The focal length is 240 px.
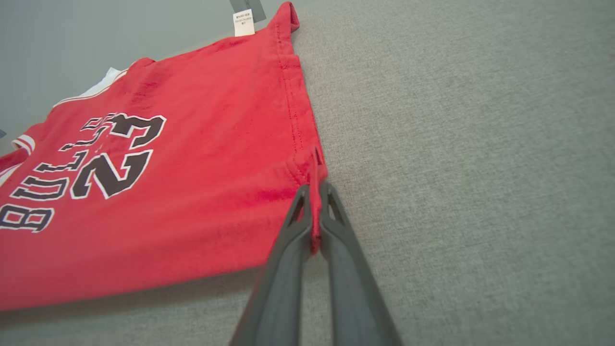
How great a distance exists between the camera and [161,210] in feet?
0.491

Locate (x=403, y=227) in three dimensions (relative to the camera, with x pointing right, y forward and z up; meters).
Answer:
(0.050, 0.121, -0.028)

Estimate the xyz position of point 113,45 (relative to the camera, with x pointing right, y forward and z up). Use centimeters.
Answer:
(-55.6, 65.5, 36.1)

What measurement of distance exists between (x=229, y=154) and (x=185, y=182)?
0.119 ft

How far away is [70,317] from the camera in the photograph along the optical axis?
146mm

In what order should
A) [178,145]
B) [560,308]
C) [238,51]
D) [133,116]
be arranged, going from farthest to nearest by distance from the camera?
[238,51] > [133,116] > [178,145] > [560,308]

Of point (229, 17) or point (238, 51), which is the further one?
point (229, 17)

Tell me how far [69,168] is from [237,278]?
21.8 centimetres

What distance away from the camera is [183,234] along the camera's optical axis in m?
0.132

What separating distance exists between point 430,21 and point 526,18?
0.076m

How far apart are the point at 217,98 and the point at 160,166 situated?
7.8cm

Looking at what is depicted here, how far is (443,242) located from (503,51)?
16.0 centimetres

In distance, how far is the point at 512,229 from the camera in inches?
4.30

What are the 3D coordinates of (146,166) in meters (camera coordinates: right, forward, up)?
(-0.128, 0.187, 0.004)

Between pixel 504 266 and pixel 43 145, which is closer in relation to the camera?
pixel 504 266

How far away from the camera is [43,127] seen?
0.946ft

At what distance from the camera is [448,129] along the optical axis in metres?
0.145

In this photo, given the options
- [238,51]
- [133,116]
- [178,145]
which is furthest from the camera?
[238,51]

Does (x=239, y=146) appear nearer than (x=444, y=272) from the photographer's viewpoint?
No

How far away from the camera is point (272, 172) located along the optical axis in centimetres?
14.3

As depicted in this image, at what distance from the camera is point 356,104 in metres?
0.174

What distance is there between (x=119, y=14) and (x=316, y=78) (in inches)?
28.55

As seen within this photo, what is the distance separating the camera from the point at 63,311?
0.150 meters
